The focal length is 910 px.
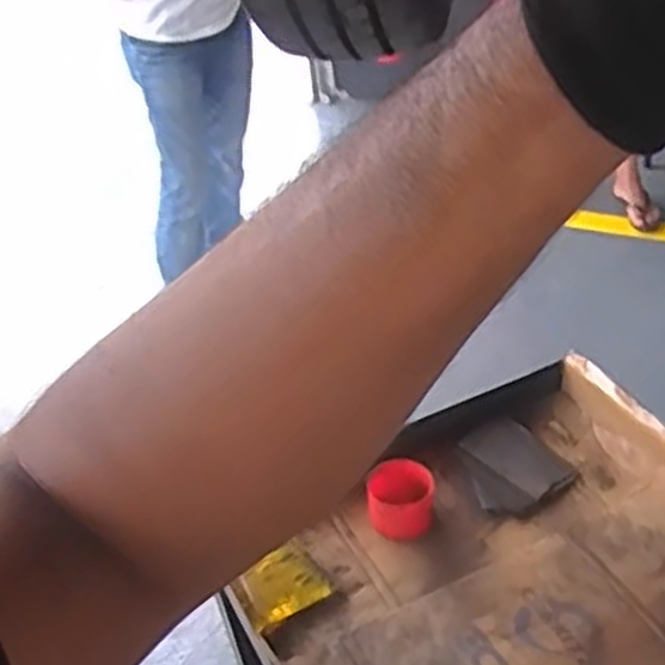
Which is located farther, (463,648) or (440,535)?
(440,535)

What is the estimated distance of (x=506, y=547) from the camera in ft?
2.81

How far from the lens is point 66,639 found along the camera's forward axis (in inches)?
10.89

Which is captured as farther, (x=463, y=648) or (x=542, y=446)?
(x=542, y=446)

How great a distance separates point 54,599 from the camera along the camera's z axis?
273 mm

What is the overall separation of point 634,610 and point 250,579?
360 millimetres

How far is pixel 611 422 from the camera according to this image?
3.143 feet

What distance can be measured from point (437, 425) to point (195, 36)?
168.1 centimetres

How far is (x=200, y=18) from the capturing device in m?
2.42

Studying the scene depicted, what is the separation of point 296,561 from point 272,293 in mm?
653

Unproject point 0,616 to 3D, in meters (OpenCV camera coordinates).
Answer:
(-0.098, 0.084, 0.265)

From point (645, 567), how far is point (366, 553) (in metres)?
0.27

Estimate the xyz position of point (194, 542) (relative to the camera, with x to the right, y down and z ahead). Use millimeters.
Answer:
(-44, 68, 288)

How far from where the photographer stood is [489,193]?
240mm

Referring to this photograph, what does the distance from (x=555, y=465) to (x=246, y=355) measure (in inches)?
28.93

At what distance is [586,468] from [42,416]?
74.8cm

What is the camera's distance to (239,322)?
0.27 m

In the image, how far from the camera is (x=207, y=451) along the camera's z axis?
0.28 meters

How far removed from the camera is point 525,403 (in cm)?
101.3

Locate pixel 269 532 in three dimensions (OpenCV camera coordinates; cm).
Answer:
(-2.2, 7.0, 30.8)
